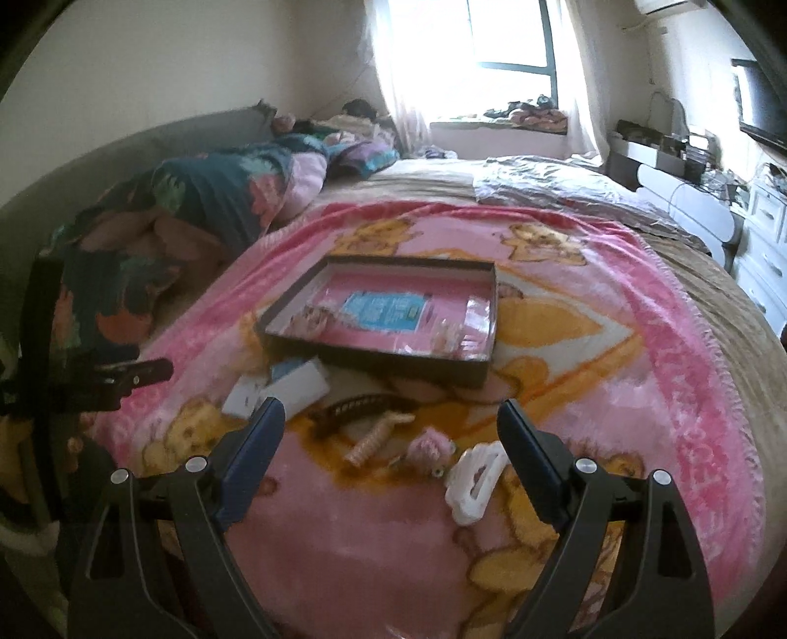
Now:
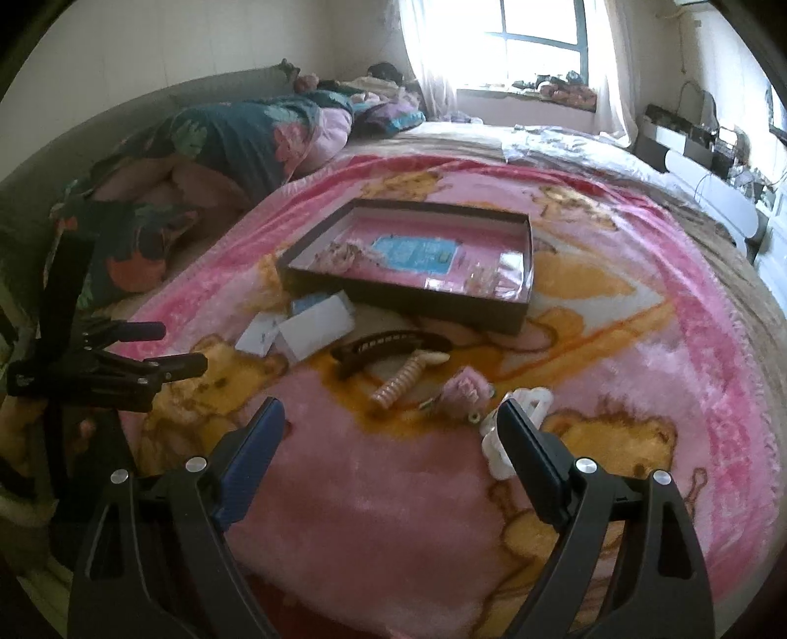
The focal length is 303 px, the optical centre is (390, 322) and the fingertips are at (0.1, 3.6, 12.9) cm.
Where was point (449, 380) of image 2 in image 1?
[413, 440]
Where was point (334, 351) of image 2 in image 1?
[311, 415]
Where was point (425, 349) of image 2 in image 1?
[393, 411]
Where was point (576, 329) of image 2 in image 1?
[541, 377]
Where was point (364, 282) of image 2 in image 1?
[336, 348]
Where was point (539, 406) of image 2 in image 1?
[498, 458]
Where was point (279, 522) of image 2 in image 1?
[272, 566]
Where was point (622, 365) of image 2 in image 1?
[587, 407]
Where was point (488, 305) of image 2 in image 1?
[452, 365]
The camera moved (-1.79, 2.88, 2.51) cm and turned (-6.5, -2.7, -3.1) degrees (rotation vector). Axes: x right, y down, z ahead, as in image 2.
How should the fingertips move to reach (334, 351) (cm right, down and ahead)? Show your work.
Same point in image 1: (311, 415)
Lens distortion: too large to triangulate
Estimated depth ≈ 26.5 cm
Right of the camera = (x - centre x) * depth / focal length = (334 - 390) * 26.5 / 303 = -4.9 cm
Down from the camera = (y - centre y) * depth / focal length = (351 - 322) * 26.5 / 303 = 2.5 cm
From the fingertips = (right, down, depth) - fingertips = (-4.9, 2.5, 26.5) - (0.1, 3.6, 12.9) = (-5.0, -1.1, 13.6) cm
If I closed now, would that point be between the fingertips? no
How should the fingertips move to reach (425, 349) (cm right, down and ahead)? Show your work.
Same point in image 1: (393, 411)
Lens distortion: too large to triangulate
Estimated depth ≈ 27.2 cm
Right of the camera = (x - centre x) * depth / focal length = (425 - 390) * 27.2 / 303 = 3.1 cm
Down from the camera = (y - centre y) * depth / focal length = (349 - 322) * 27.2 / 303 = 2.4 cm
From the fingertips = (right, down, depth) - fingertips = (3.1, 2.4, 27.2) - (0.1, 3.6, 12.9) = (3.0, -1.2, 14.3) cm
If I closed now, would that point be between the fingertips? no
